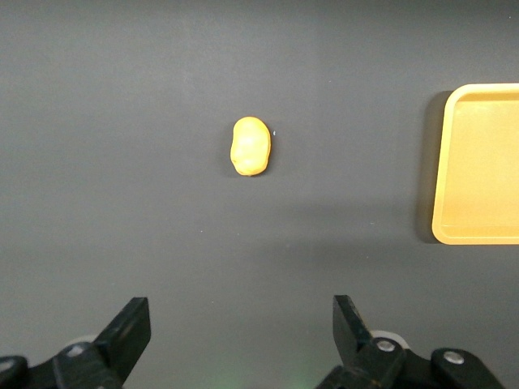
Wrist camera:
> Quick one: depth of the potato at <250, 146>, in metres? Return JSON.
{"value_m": 0.496}
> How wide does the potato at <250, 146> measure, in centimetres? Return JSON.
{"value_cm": 6.4}
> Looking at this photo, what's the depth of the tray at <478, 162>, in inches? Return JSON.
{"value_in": 20.8}
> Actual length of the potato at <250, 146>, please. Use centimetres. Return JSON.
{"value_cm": 9.6}
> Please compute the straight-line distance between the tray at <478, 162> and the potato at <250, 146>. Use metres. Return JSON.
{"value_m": 0.388}
